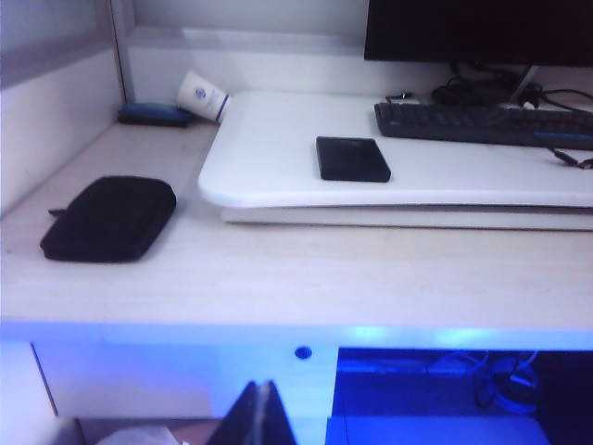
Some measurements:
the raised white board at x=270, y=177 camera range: 48.2 cm.
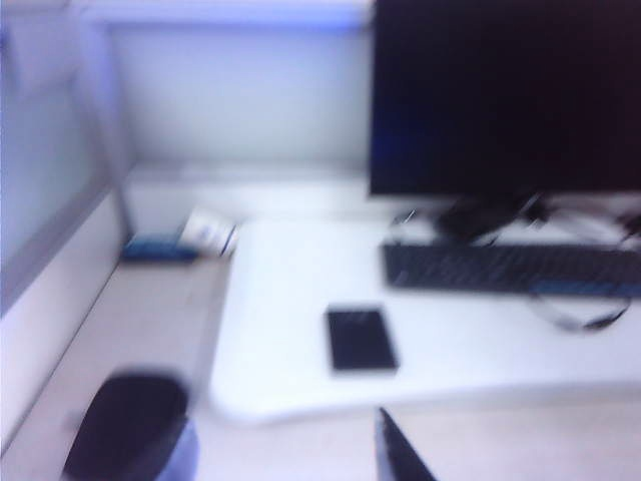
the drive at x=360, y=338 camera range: 57.6 cm.
